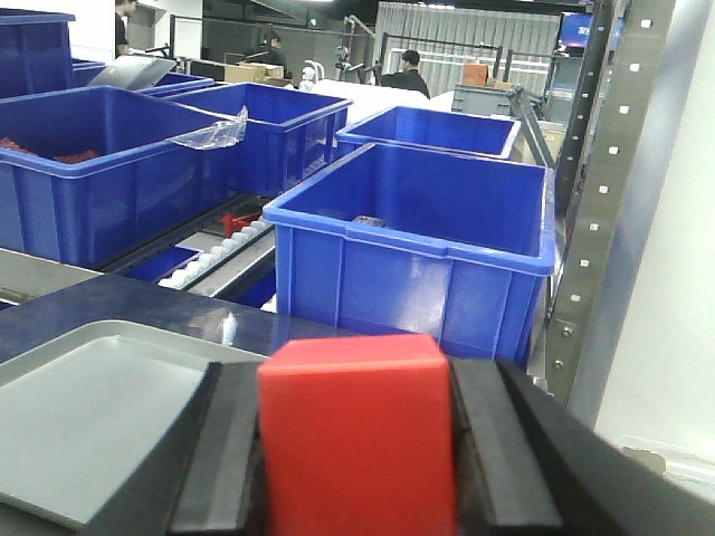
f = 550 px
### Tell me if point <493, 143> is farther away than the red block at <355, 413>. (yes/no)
Yes

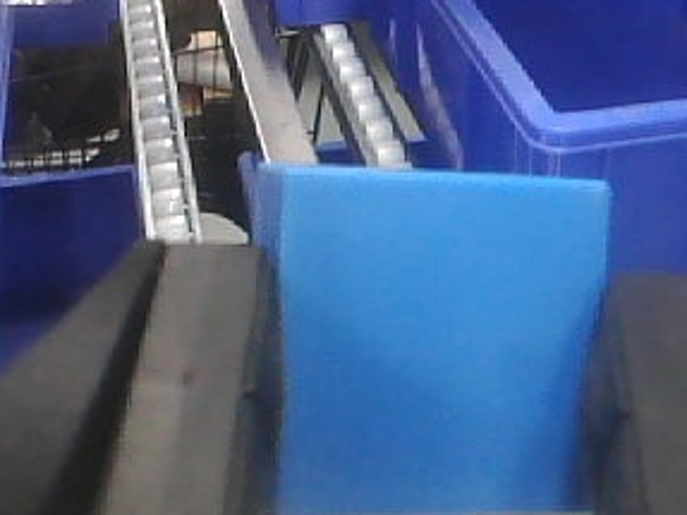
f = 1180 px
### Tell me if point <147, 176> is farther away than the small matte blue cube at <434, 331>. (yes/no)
Yes

